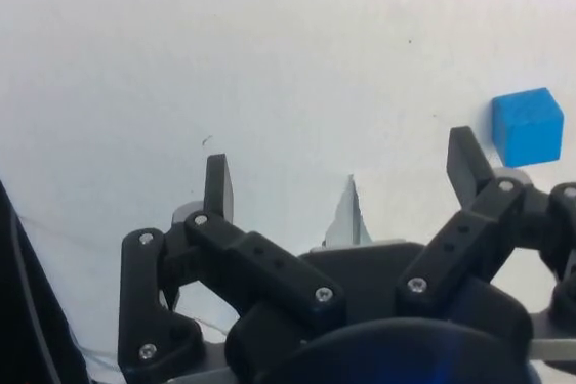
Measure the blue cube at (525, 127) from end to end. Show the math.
Real span ~ 6.4 cm
Edge pixels: (492, 133), (563, 122)
Span in pixels = sqrt((563 - 492)**2 + (133 - 122)**2) = 72 px
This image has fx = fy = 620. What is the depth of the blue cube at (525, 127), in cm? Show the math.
Depth = focal length * real span / span in pixels = 620 * 6.4 / 72 = 55.1 cm
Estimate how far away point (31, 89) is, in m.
0.600
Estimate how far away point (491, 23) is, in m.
0.543
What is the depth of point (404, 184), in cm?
66.3
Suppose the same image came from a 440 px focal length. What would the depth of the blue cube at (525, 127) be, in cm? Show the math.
Depth = focal length * real span / span in pixels = 440 * 6.4 / 72 = 39.1 cm
